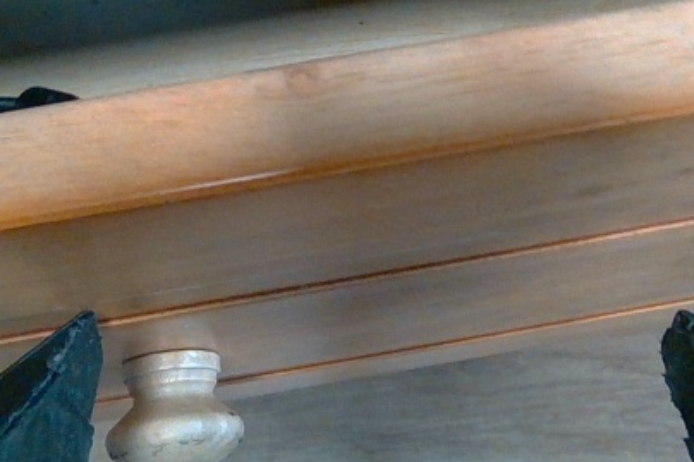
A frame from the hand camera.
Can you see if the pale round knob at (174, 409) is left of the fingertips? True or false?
true
